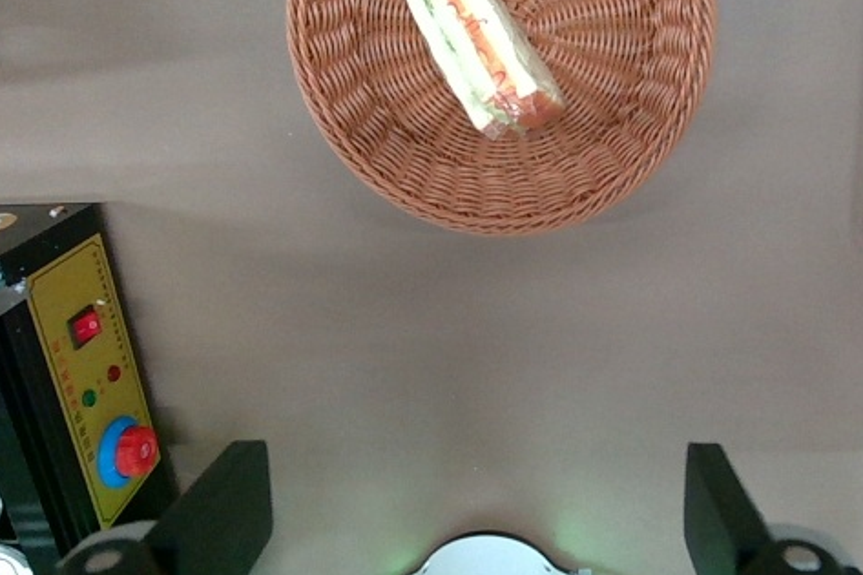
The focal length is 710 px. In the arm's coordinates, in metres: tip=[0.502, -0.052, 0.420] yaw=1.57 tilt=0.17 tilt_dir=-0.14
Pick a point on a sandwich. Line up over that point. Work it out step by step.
Sandwich: at (491, 70)
Where the gripper would land: (529, 118)
Gap right in the image ≈ -0.019 m
Gap up in the image ≈ 0.052 m
Image right, in the arm's axes = (cos(yaw), sin(yaw)) = (cos(1.57), sin(1.57)) = (0.001, 1.000)
Image up, in the arm's axes = (-sin(yaw), cos(yaw)) = (-1.000, 0.001)
Move = gap right × image right + gap up × image up = -0.019 × (0.001, 1.000) + 0.052 × (-1.000, 0.001) = (-0.052, -0.019) m
Goal = tip + move = (0.502, -0.052) + (-0.052, -0.019) = (0.450, -0.071) m
Length of the move = √((-0.052)² + (-0.019)²) = 0.055 m
Lined up already (within 0.02 m)? 0.055 ≥ 0.02, so no
